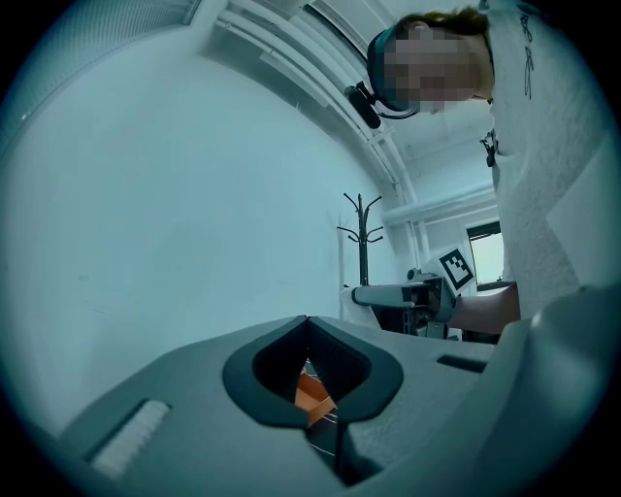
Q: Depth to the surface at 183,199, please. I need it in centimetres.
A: 46.6
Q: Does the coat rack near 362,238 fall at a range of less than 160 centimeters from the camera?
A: Yep
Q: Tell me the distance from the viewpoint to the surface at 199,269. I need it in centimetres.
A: 47.7
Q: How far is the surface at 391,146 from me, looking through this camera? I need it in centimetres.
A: 153.6
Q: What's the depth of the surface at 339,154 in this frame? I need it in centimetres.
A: 144.9
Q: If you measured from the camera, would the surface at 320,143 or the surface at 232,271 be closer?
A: surface at 232,271
